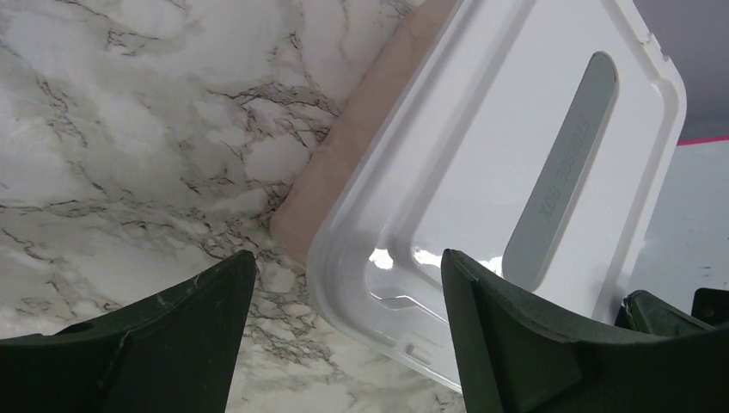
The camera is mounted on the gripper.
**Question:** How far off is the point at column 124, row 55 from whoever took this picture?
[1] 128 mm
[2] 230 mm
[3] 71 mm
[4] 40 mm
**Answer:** [2] 230 mm

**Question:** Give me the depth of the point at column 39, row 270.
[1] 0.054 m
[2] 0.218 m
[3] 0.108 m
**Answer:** [2] 0.218 m

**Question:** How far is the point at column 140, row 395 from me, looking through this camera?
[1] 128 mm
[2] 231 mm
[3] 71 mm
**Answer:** [3] 71 mm

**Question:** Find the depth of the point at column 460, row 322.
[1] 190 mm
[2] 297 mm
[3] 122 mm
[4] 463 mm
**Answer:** [3] 122 mm

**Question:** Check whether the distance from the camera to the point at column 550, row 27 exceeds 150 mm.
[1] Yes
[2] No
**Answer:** [1] Yes

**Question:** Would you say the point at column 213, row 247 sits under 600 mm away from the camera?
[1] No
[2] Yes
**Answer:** [2] Yes

